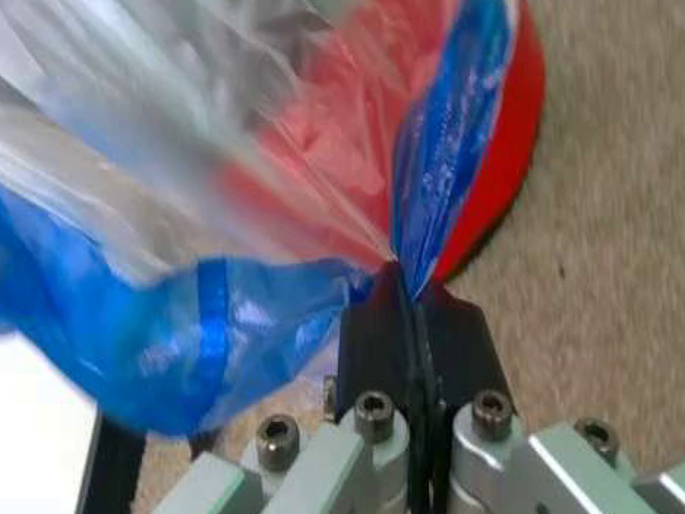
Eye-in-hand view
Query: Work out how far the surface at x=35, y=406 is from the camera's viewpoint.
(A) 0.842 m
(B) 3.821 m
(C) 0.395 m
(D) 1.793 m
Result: C
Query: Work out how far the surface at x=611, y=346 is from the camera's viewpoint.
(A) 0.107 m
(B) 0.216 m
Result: B
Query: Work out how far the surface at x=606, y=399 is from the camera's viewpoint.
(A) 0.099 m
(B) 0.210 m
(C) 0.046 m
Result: B
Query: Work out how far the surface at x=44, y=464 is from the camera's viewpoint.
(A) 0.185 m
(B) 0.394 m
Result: B
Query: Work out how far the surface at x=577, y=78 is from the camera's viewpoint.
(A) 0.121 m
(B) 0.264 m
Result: B
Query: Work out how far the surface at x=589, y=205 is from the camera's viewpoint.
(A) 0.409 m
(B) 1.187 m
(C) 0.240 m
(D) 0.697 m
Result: C
